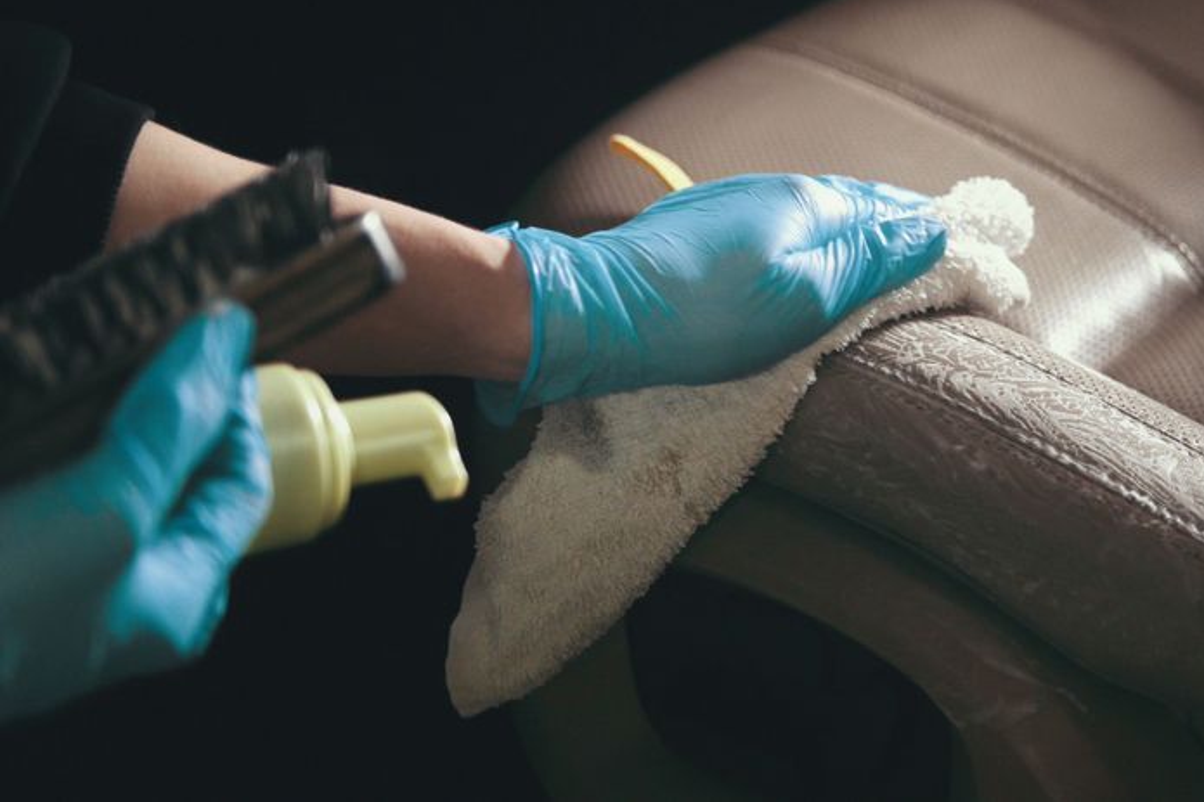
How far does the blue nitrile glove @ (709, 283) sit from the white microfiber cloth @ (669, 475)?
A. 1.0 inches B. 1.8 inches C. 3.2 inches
C. 3.2 inches
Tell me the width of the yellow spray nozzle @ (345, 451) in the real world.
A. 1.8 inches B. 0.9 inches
A. 1.8 inches
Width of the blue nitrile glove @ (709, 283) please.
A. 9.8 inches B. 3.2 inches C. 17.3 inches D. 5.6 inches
B. 3.2 inches
